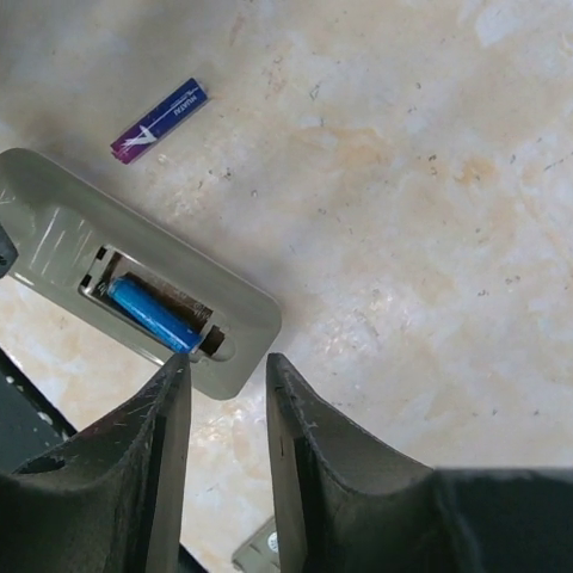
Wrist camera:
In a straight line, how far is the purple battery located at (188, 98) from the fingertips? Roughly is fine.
11 cm
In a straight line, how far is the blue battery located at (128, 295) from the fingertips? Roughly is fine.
7 cm
